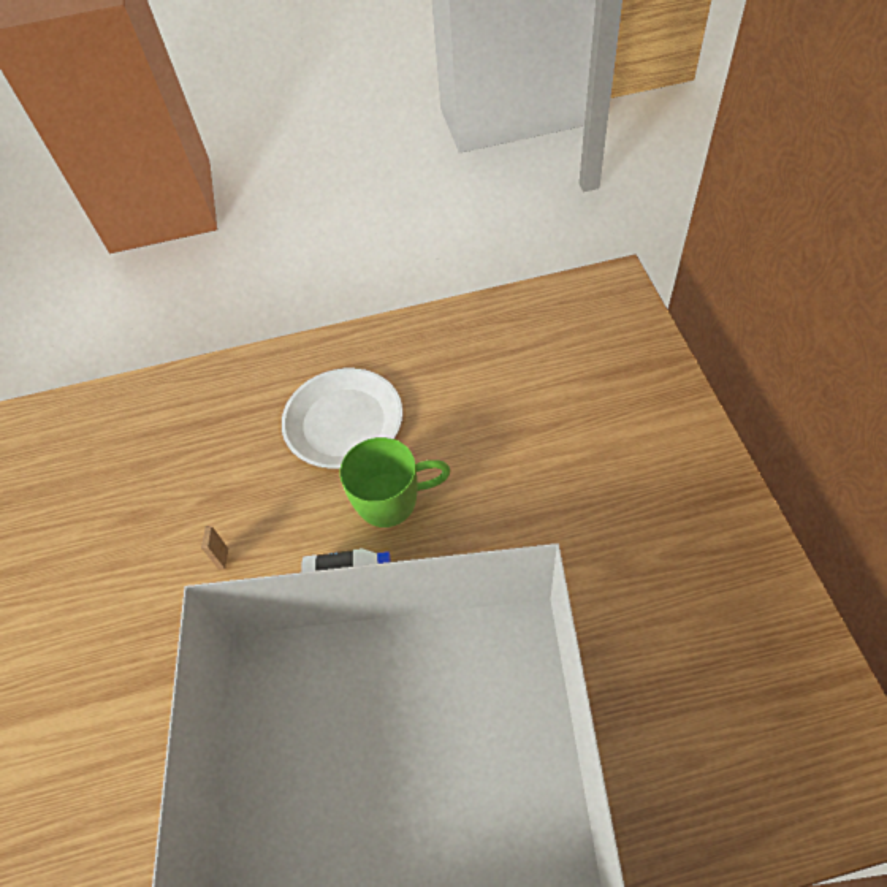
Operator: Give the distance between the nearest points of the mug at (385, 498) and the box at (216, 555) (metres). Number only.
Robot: 0.154
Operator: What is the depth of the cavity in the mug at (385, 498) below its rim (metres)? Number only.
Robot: 0.072
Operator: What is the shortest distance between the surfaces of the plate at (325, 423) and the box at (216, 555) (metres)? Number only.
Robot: 0.139
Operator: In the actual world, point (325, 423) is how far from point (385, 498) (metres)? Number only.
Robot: 0.145
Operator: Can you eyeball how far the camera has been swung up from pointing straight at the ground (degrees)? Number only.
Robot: 33
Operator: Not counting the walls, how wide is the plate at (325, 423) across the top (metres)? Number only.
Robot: 0.150
